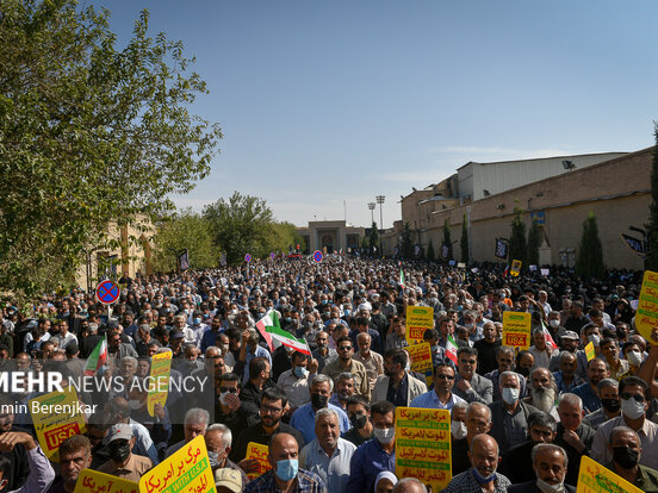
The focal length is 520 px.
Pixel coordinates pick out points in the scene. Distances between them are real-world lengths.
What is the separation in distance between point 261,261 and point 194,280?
2958 centimetres

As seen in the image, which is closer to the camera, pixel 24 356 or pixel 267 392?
pixel 267 392

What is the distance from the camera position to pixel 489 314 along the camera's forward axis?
465 inches

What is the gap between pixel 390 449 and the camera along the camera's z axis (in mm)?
4088

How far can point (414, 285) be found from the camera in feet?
61.5

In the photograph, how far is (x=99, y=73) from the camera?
9950 mm

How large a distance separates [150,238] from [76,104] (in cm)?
287

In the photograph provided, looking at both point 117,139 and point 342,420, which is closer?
point 342,420

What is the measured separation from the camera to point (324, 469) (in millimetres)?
3998

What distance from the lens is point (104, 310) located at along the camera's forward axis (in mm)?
15067

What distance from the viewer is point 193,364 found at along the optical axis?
6.54 meters

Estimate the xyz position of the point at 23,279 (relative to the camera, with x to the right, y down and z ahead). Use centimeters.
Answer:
(-529, 57, 883)

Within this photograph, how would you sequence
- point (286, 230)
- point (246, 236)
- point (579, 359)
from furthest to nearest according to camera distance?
point (286, 230), point (246, 236), point (579, 359)

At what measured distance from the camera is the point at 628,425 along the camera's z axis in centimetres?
416

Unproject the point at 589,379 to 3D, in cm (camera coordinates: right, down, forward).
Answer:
(271, 138, 542)

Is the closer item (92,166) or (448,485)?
(448,485)

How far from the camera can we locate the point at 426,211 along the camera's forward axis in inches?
2998

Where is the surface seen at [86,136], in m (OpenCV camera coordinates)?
(-4.11, -1.87, 8.67)

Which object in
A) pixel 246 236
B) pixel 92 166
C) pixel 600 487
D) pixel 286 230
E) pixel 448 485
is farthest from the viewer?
pixel 286 230

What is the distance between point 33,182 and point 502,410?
290 inches

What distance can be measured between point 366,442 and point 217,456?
3.76ft

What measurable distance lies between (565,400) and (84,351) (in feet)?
26.7

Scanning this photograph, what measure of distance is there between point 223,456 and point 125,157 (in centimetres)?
814
